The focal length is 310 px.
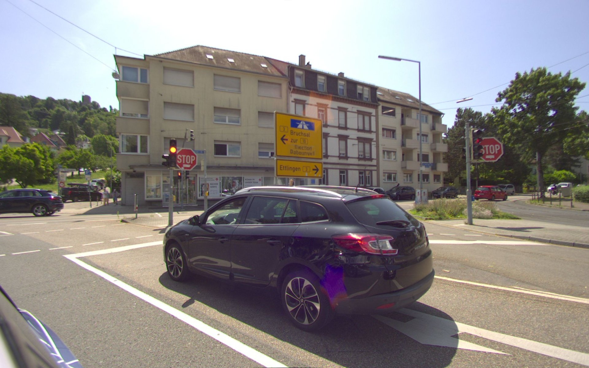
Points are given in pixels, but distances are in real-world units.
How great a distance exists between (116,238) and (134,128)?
62.7 feet

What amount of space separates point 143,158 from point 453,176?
158 feet

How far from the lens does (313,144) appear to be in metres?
8.87

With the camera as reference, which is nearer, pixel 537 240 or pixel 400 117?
pixel 537 240

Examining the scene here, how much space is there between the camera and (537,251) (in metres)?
6.71

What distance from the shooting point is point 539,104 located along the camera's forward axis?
1202 inches

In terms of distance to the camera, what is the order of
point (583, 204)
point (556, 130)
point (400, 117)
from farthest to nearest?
point (400, 117) → point (556, 130) → point (583, 204)

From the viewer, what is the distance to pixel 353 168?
35415 millimetres

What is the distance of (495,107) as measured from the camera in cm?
3354

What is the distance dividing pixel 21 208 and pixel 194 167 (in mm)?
12141

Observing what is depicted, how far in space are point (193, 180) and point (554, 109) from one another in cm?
3539

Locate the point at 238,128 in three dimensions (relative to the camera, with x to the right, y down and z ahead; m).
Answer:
(-4.81, -4.92, 28.65)

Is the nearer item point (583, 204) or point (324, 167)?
point (324, 167)

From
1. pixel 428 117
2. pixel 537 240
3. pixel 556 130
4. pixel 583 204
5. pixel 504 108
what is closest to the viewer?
pixel 537 240

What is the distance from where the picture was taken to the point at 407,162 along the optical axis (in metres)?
39.5

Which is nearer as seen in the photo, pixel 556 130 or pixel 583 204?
pixel 583 204

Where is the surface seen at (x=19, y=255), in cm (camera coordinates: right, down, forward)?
(-622, 162, 704)

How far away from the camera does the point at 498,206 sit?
14259 mm

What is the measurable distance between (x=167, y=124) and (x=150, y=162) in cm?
350

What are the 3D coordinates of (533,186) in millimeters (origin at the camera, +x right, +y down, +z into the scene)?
(56927, 871, 71681)

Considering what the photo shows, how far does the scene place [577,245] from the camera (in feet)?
23.7

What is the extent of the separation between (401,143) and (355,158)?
864cm

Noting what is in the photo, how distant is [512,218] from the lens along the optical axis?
1347 centimetres
